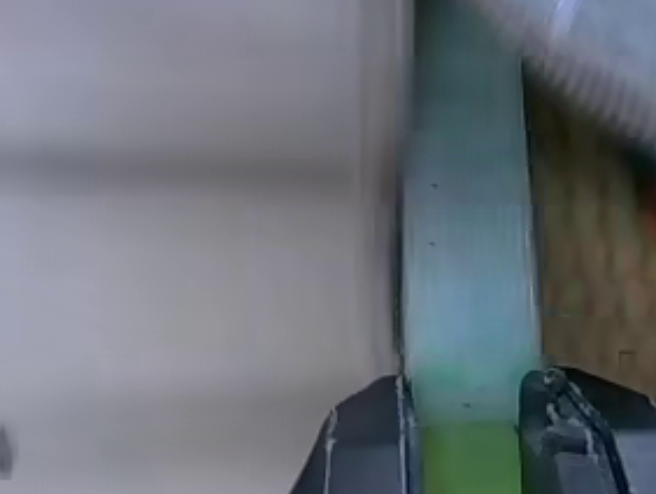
sensor-to-marker near x=473, y=283 distance: 4 in
closer to viewer the point at x=5, y=399 vs the point at x=536, y=199: the point at x=536, y=199
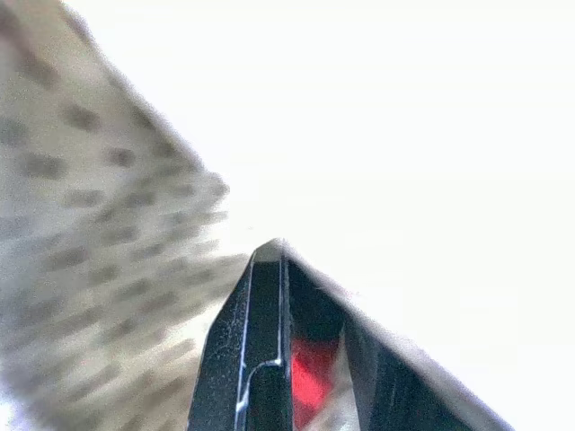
sensor-to-point at x=222, y=350 distance: 3 in
